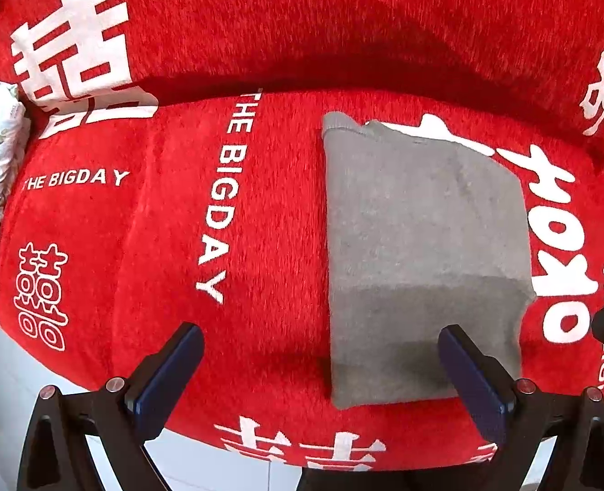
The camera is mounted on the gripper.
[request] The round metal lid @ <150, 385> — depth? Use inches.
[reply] I can't spot any round metal lid.
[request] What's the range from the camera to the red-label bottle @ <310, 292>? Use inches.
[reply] This photo doesn't show any red-label bottle.
